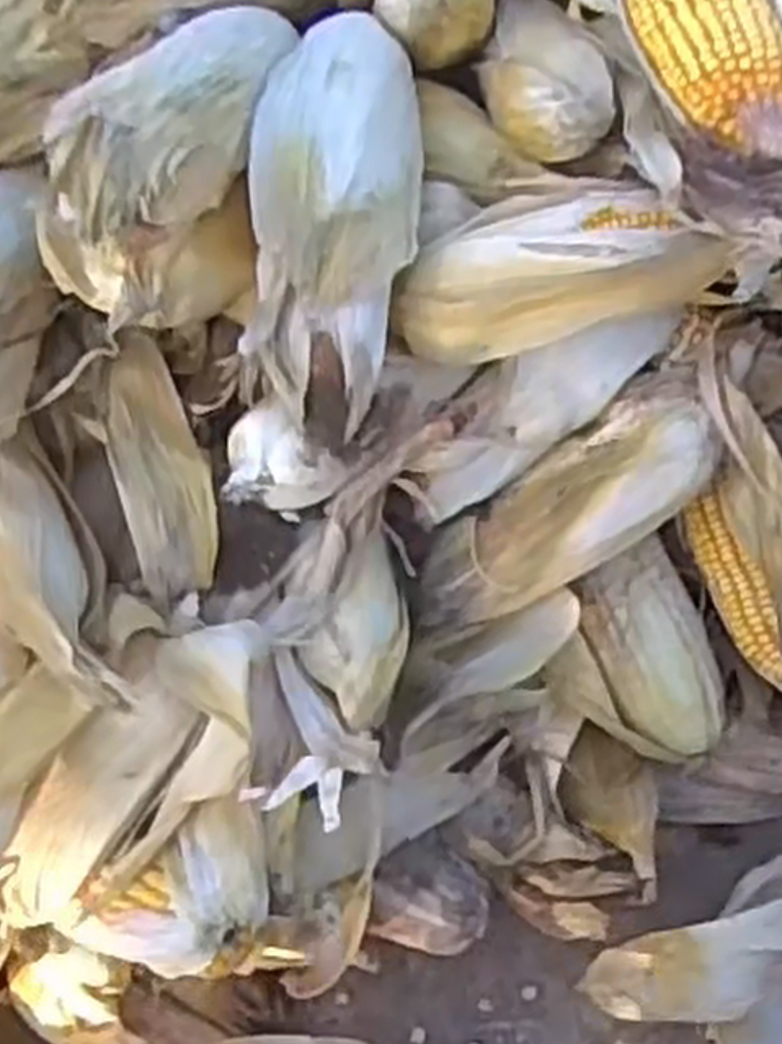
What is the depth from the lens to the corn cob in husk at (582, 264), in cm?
58.0
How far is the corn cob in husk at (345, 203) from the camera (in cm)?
58.5
